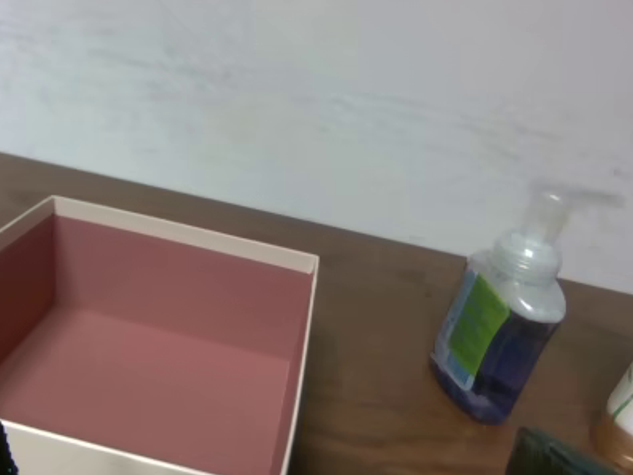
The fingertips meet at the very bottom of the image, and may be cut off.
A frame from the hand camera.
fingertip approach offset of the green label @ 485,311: 9.1in
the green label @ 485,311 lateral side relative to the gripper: right
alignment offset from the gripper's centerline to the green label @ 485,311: 6.1in right, then 3.6in down
